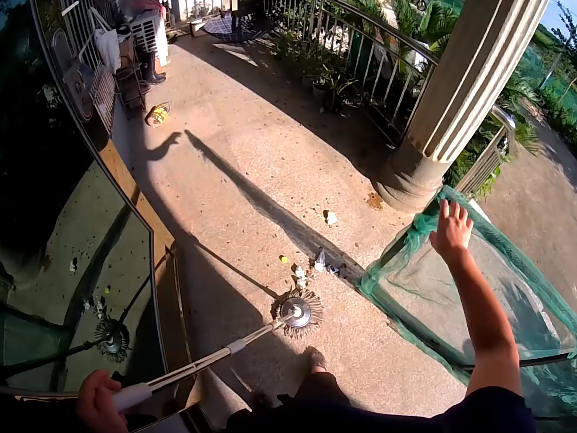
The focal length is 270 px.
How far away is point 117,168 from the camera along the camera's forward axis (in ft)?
2.243

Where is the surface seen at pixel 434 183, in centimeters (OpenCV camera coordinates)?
(87.7, -20.0, 142.7)

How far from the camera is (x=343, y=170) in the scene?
168.0 centimetres

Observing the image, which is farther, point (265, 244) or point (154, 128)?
point (154, 128)

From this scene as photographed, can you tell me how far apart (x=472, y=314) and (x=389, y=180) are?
1328 mm

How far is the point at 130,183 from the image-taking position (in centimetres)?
113.4

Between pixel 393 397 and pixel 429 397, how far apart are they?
0.215 metres

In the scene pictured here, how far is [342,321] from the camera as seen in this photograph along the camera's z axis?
1.230m

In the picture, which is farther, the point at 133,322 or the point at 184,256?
the point at 184,256

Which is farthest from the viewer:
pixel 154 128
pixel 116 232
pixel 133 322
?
pixel 154 128

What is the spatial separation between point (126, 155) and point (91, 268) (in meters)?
0.831

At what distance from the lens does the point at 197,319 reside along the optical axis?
1.181m

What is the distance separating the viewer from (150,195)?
146.4 centimetres

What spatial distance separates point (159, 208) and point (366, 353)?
1379 millimetres

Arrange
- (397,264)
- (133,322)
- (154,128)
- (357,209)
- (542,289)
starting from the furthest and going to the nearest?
1. (154,128)
2. (357,209)
3. (133,322)
4. (397,264)
5. (542,289)

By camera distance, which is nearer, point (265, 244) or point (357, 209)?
point (265, 244)

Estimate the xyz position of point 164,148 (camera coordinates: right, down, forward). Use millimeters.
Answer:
(-874, -466, 1665)

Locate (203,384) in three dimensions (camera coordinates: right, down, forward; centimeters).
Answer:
(-40.2, 75.4, 98.2)

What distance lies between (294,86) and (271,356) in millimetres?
1996

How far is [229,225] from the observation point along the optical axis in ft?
4.790

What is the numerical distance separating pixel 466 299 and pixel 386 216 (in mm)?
1224

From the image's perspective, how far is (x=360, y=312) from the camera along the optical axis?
4.154 feet

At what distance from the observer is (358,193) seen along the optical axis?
1.615 meters
